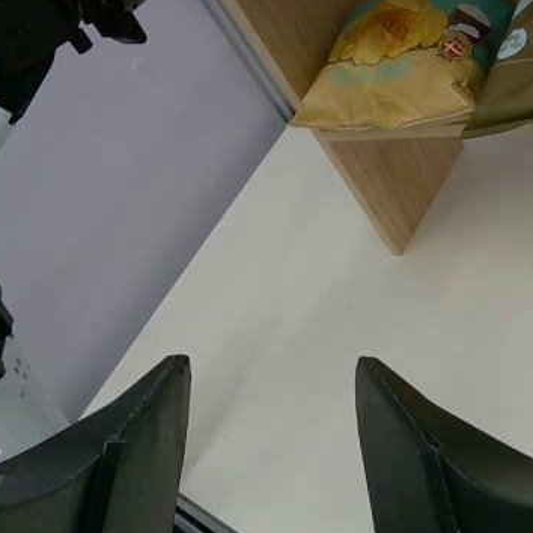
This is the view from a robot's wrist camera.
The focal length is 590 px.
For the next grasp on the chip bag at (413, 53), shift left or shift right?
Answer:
right
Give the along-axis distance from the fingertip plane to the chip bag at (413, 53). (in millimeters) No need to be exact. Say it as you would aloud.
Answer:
three hundred ninety-nine millimetres
